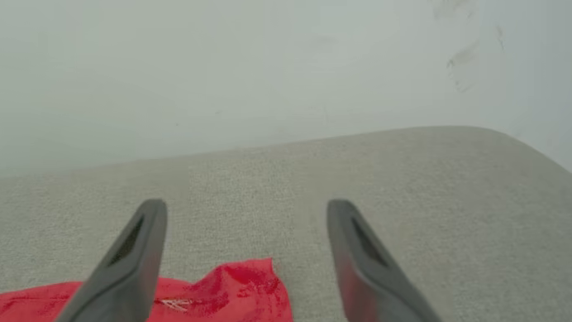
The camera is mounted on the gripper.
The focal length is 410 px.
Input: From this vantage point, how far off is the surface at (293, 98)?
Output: The depth is 62.9 centimeters.
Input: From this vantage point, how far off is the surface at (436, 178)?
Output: The depth is 38.3 centimeters.
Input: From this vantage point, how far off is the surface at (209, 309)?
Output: The depth is 24.4 centimeters.
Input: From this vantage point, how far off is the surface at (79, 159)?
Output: The depth is 63.0 centimeters.
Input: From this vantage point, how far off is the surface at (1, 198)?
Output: The depth is 39.8 centimeters.
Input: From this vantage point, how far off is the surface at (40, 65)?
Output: The depth is 55.9 centimeters.
